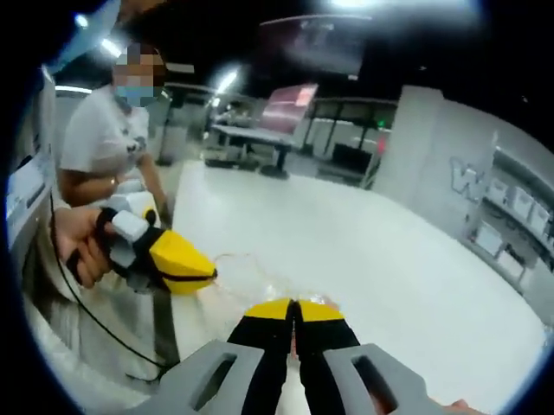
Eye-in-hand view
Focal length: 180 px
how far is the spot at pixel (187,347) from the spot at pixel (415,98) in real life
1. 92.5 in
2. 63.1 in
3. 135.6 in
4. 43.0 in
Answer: 3
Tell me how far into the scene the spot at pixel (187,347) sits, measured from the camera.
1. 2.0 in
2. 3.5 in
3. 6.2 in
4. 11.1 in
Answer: 2
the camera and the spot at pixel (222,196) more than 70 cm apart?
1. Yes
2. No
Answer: 2
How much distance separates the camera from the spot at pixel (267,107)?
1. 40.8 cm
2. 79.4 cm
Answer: 2
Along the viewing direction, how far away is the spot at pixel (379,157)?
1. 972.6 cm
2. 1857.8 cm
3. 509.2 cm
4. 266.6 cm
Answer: 4
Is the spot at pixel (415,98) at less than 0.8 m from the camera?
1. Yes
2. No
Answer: 2
